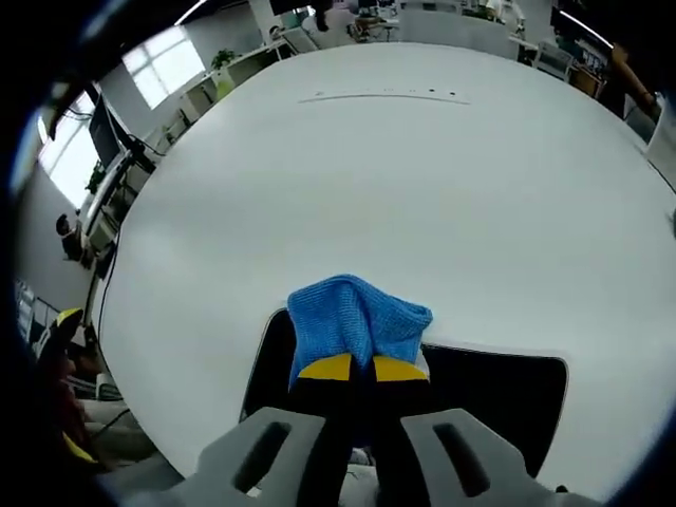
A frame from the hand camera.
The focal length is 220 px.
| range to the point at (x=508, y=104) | 10 in |
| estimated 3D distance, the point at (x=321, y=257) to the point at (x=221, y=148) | 12 in |
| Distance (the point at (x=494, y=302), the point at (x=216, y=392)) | 9 in |
